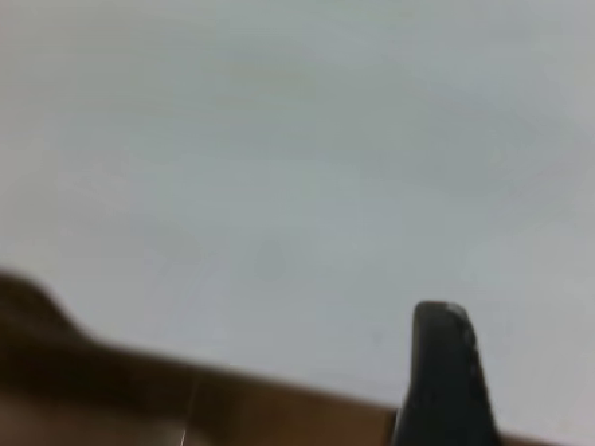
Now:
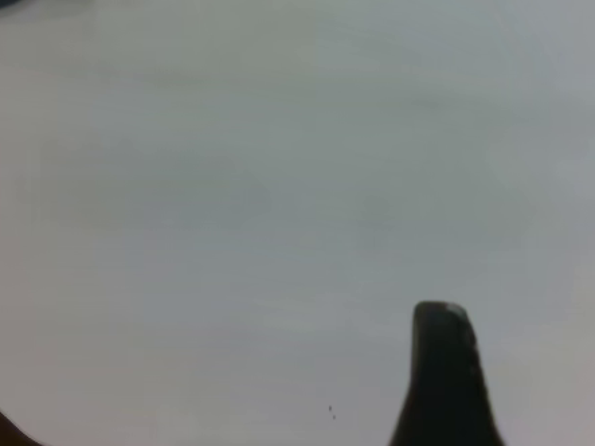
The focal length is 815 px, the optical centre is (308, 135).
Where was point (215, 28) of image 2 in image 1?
out of view
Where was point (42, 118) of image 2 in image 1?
out of view
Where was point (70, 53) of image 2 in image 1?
out of view
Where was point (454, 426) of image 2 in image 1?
on the gripper
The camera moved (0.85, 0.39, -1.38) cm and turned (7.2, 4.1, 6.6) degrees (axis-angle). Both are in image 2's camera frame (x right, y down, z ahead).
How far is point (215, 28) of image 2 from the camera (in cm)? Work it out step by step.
Same point in image 1: out of view, so can't triangulate
Depth ≈ 55.7 cm
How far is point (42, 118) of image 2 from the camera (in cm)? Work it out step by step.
Same point in image 1: out of view, so can't triangulate
Depth ≈ 51.9 cm
